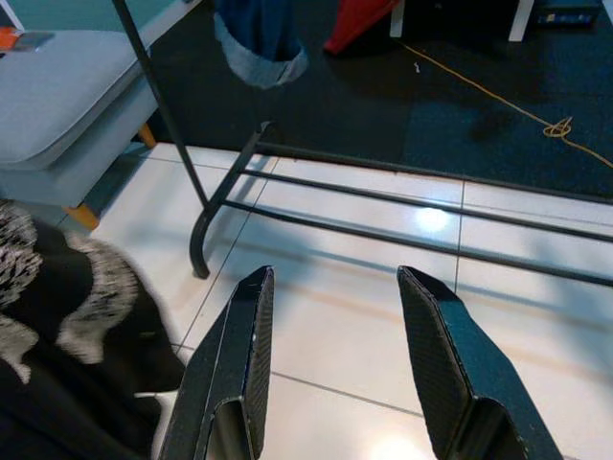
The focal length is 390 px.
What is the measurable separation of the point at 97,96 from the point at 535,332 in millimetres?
1062

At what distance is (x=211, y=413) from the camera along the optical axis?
0.06 meters

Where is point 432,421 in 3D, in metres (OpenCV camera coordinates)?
(0.027, 0.041, 0.081)

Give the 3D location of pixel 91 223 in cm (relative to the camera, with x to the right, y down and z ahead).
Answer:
(-55.9, -0.2, 101.0)

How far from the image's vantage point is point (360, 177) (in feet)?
3.40

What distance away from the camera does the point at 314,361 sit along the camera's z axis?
762 mm

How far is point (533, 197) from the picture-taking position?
936 millimetres

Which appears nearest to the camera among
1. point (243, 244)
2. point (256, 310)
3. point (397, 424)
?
point (256, 310)

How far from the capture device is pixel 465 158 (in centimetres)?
102.8

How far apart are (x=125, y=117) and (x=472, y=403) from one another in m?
1.09

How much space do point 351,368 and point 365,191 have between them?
44.2 cm

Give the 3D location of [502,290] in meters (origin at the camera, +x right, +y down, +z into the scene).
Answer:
(0.417, 0.140, 0.814)

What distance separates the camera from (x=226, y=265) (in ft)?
2.98

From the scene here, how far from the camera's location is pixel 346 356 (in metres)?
0.76

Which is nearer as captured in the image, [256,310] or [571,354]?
[256,310]

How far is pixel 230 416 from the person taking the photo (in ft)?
0.21

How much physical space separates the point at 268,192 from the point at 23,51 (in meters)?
0.68

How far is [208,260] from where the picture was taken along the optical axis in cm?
92.1

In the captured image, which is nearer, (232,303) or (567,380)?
(232,303)

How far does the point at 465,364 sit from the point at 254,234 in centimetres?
90.0

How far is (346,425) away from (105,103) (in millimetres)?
874

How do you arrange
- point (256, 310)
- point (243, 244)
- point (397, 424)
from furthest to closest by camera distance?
point (243, 244) → point (397, 424) → point (256, 310)
